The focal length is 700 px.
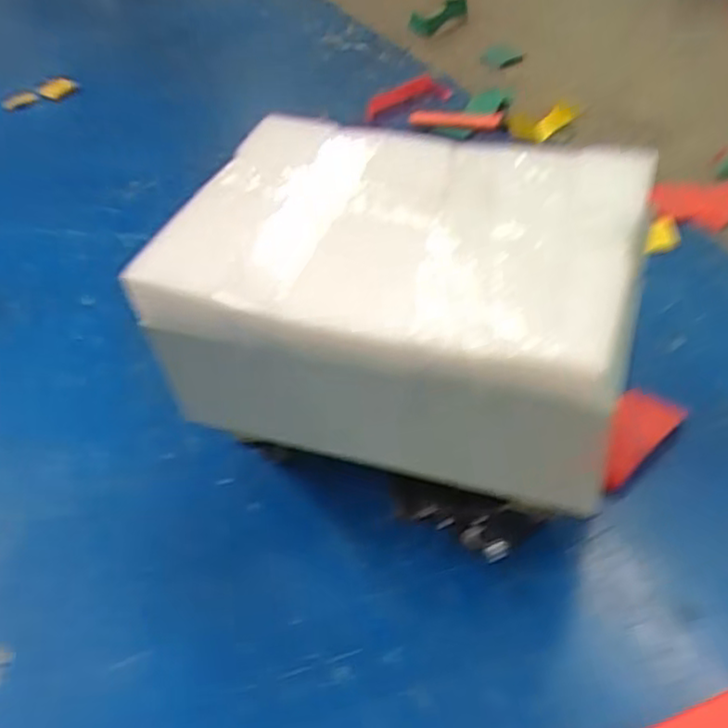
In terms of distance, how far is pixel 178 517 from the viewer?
0.602 m

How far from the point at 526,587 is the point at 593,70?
1115 mm

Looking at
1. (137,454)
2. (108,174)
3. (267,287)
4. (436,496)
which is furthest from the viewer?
(108,174)

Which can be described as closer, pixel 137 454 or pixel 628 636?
pixel 628 636

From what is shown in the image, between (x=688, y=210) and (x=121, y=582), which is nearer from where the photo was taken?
(x=121, y=582)

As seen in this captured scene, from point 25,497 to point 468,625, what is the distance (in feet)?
1.364

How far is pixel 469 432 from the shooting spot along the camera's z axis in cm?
42.8

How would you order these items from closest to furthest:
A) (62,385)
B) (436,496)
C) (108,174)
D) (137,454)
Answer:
(436,496) → (137,454) → (62,385) → (108,174)

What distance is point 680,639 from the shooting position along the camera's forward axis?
464mm

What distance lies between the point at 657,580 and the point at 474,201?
305 mm

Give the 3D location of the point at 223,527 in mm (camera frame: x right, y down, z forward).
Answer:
(-116, 137, 587)

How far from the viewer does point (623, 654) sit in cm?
45.9

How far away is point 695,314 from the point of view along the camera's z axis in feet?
2.227

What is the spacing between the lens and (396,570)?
1.747 ft

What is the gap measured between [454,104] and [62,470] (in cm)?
79.9

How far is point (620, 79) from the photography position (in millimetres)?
1303

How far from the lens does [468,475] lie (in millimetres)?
458

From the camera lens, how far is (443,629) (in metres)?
0.496

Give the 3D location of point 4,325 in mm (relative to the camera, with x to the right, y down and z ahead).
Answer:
(-419, -44, 849)

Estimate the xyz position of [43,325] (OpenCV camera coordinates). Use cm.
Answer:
(-36.7, -4.4, 83.2)

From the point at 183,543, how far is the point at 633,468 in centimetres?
37.6

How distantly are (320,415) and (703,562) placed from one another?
31.0 cm

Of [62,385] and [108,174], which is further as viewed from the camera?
[108,174]
